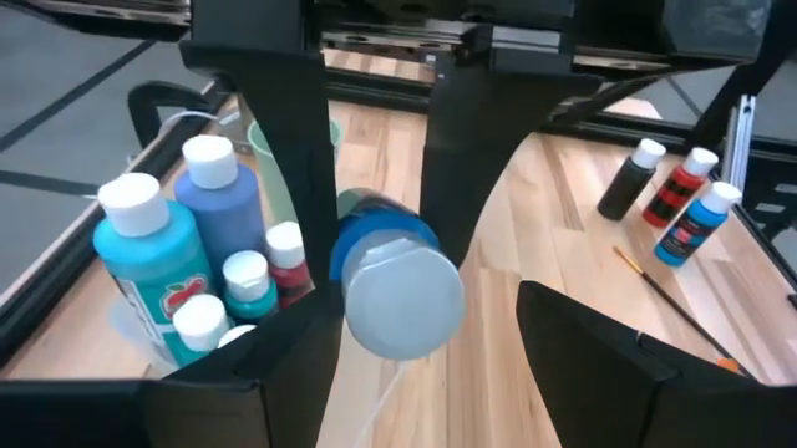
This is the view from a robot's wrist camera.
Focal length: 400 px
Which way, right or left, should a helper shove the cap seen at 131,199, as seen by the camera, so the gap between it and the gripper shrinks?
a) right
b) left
a

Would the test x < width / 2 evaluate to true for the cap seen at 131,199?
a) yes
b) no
a

